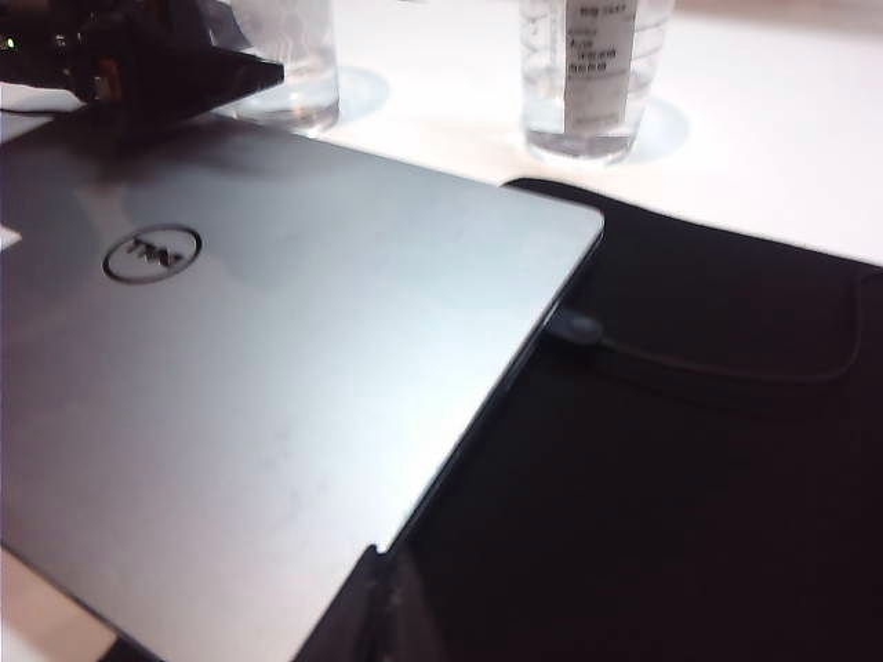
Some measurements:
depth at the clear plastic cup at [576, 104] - 0.326 m
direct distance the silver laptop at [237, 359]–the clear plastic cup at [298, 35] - 0.220 m
